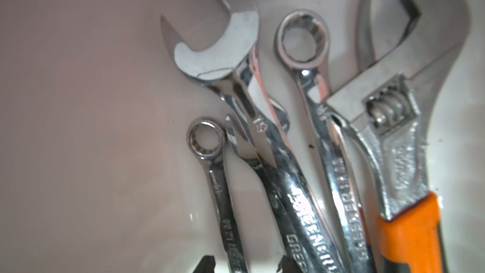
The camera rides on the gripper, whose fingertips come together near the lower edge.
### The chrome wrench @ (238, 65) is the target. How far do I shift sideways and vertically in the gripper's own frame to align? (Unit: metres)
left: 0.004 metres and up: 0.086 metres

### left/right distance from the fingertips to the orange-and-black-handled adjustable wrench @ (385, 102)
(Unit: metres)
right: 0.052 metres

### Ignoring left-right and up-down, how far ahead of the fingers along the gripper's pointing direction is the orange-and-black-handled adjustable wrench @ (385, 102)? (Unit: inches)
around 0.4 inches

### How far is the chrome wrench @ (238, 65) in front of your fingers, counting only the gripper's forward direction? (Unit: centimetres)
around 2.5 centimetres

